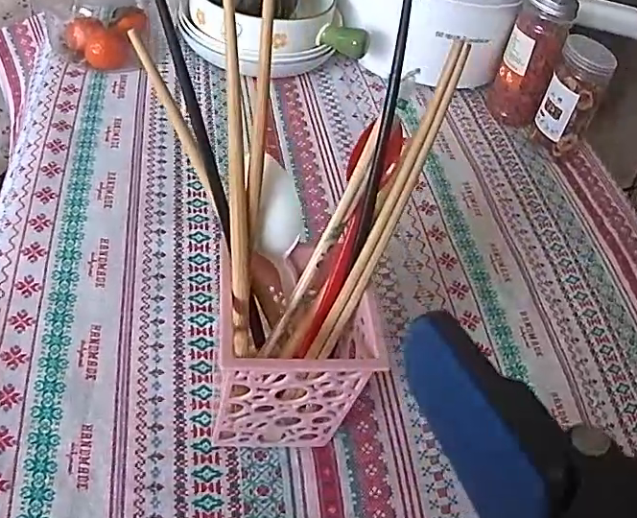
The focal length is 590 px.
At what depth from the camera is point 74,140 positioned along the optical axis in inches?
17.75

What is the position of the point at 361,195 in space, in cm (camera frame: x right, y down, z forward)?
(2.1, -3.0, 28.3)

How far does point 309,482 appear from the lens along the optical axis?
0.32m

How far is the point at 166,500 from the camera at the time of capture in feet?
0.96

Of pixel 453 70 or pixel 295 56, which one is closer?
pixel 453 70

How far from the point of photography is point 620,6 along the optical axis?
646 mm

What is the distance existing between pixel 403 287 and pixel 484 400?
1.123ft

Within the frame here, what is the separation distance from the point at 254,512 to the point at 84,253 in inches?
8.23

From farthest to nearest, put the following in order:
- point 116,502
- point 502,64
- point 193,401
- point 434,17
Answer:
point 502,64 > point 434,17 > point 193,401 > point 116,502

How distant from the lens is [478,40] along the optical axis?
55.8cm

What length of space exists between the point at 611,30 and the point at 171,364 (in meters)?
0.65

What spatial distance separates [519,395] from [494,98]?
1.854 feet

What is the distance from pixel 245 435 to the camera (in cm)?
31.5

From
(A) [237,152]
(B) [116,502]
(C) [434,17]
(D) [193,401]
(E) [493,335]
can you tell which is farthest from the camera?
(C) [434,17]

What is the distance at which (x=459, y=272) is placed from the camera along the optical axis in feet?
1.49

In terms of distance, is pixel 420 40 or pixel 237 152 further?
pixel 420 40

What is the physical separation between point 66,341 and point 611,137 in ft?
4.31

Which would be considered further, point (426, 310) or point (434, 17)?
point (434, 17)

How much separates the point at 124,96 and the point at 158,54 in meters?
0.09

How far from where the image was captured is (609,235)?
1.692 ft

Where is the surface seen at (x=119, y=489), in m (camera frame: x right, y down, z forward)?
(-0.098, 0.129, 0.291)

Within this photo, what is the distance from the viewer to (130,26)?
1.813 ft

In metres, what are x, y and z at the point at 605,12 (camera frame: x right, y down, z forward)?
(0.381, -0.276, 0.636)
